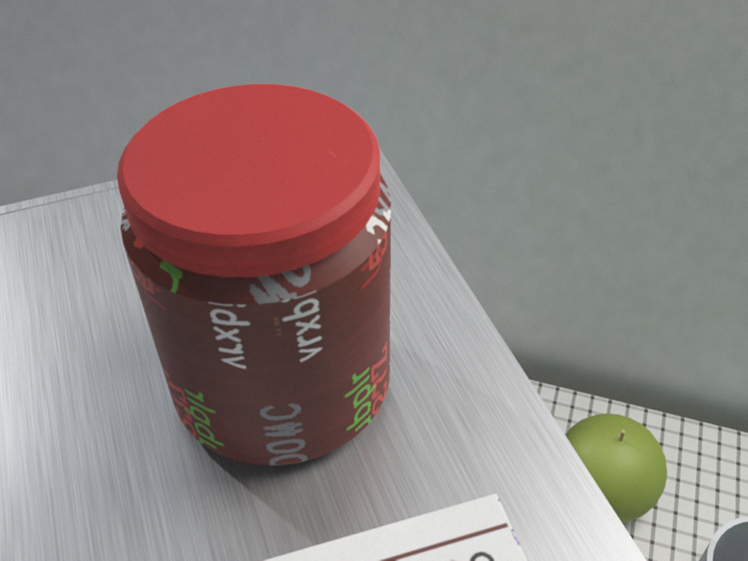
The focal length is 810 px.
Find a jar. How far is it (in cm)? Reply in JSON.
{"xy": [263, 267], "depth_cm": 20.7}
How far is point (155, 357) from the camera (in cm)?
30.7
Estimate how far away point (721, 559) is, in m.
0.507
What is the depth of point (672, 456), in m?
0.625
